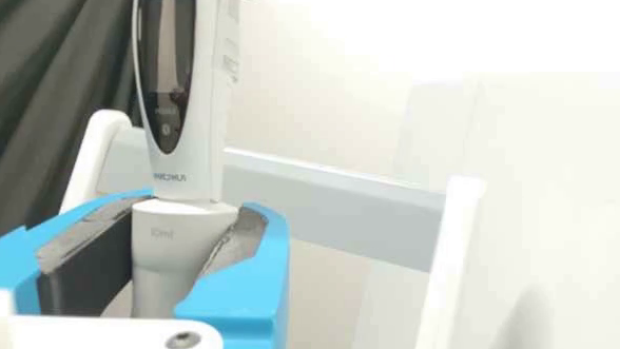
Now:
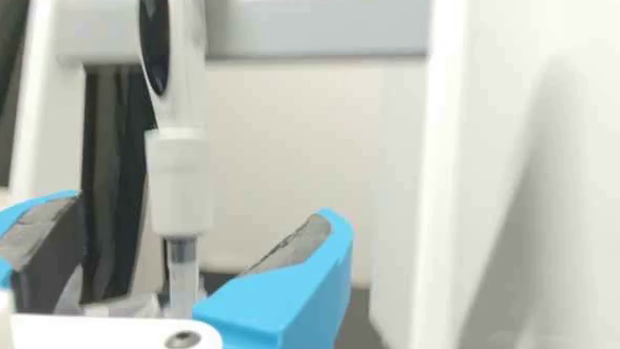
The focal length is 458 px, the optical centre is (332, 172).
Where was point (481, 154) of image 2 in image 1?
[461, 329]
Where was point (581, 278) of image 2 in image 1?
out of view
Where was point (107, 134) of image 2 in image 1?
hidden
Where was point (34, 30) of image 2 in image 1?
[84, 154]
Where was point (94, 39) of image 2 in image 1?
[137, 174]
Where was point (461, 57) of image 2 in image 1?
[455, 284]
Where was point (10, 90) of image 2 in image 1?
[22, 121]
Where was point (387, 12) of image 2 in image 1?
[399, 222]
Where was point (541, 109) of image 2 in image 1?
[518, 319]
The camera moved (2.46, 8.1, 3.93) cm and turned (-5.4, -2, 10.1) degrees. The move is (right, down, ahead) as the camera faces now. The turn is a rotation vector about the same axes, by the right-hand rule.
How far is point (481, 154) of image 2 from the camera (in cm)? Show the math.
Same point in image 1: (461, 329)
Lens distortion: small
Without the rotation = (461, 329) rotated by (5.4, 2, -10.1) degrees = (496, 258)
Shift in y = 258 - 154 = 104 px
Pixels from centre = 258 - 172 = 86 px
Depth = (focal length · move down - pixels from centre · move ahead) / shift = (458 · 8.1 - 86 · 3.93) / 104 = (3709.8 - 337.98) / 104 = 3371.82 / 104 = 32.4 cm
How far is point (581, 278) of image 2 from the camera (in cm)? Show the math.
Same point in image 1: out of view, so can't triangulate
Depth ≈ 24.0 cm
